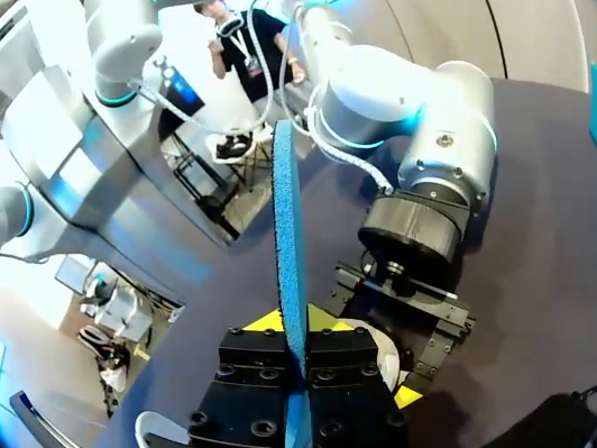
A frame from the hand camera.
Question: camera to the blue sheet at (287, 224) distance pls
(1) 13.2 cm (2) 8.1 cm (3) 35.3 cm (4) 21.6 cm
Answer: 2

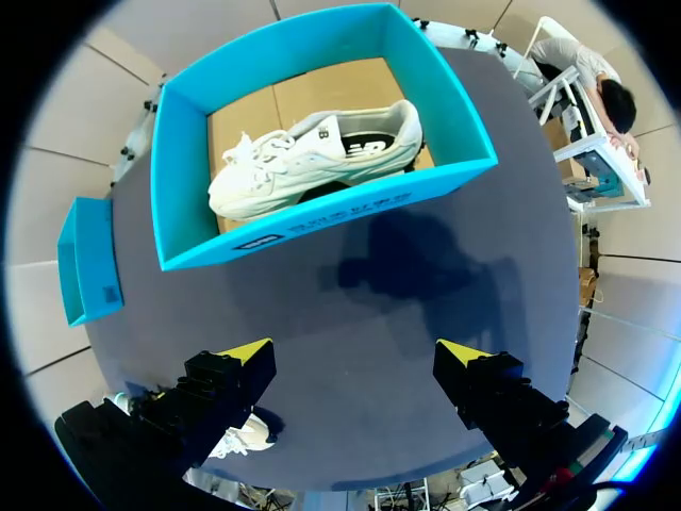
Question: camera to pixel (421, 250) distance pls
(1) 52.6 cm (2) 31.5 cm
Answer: 2

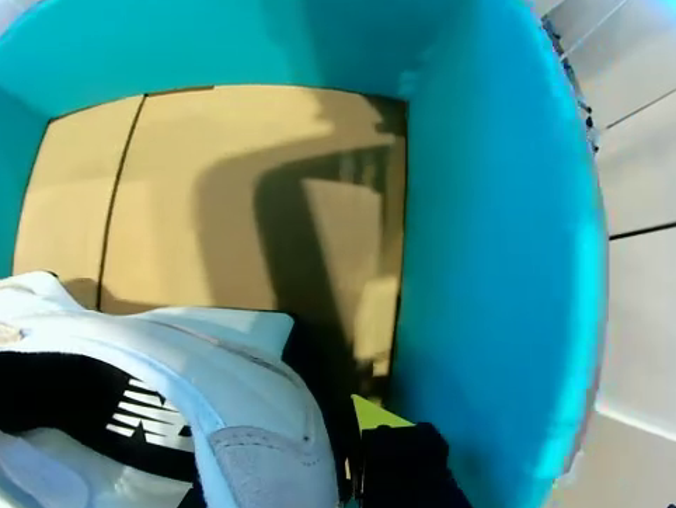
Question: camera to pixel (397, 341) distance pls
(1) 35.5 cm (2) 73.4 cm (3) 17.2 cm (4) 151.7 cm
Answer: 3

